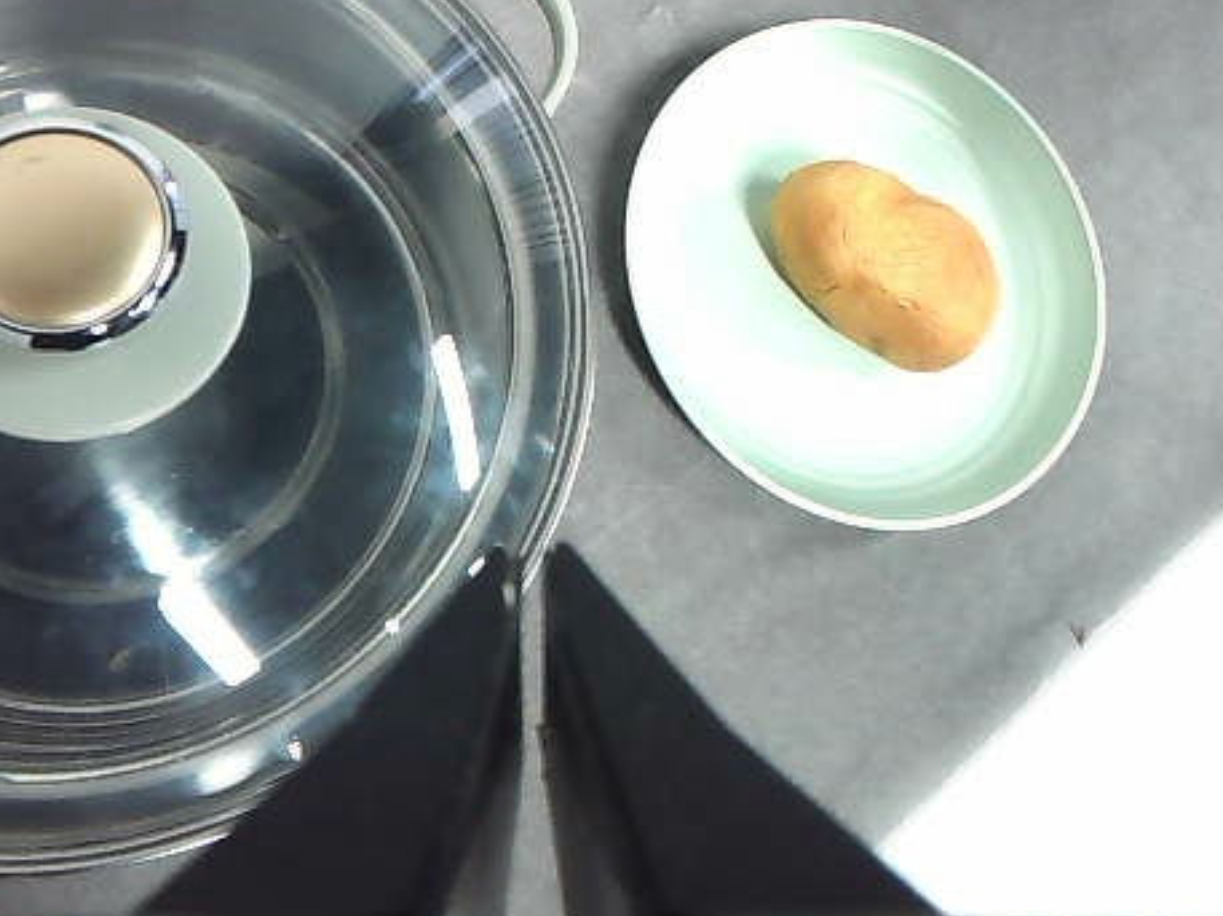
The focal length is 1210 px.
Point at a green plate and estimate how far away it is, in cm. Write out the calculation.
Location: (868, 443)
Opposite edges: (747, 37), (984, 512)
Span in the image = √((984 - 747)² + (512 - 37)²) = 531 px
True span ≈ 20.7 cm
Depth = focal length × true span / span in the image = 1210 × 20.7 / 531 = 47.2 cm
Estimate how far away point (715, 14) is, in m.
0.517
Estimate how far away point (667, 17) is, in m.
0.511
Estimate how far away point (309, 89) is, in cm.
37.3
